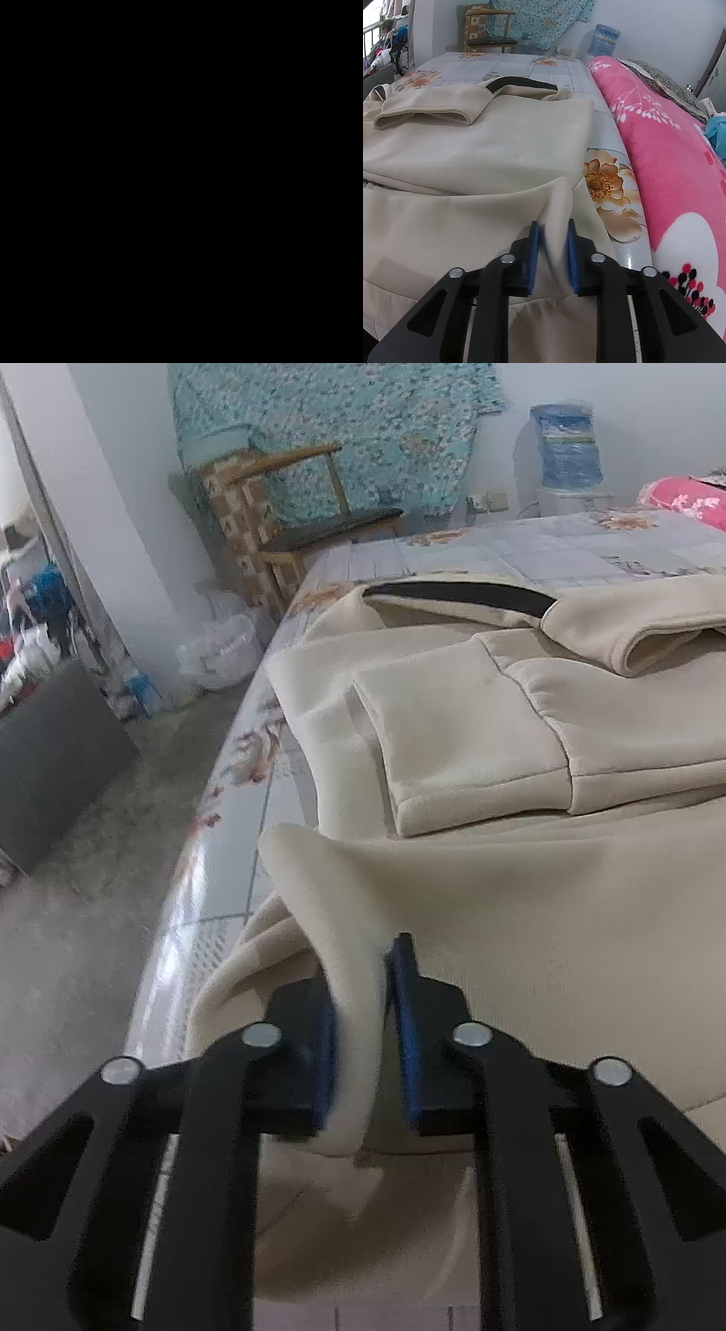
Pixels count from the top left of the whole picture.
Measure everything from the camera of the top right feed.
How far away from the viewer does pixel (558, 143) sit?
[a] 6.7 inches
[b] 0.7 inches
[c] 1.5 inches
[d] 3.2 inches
[a]
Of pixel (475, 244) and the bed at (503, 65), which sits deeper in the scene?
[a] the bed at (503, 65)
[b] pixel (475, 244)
[a]
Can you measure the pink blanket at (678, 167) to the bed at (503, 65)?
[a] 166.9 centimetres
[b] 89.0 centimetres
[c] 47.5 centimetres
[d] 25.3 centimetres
[c]
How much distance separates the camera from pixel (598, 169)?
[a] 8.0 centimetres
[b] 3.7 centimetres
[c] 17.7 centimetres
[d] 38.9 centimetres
[c]
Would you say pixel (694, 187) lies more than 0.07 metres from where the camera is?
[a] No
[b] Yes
[b]
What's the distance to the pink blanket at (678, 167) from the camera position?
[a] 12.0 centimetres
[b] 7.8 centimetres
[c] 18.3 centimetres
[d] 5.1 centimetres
[c]
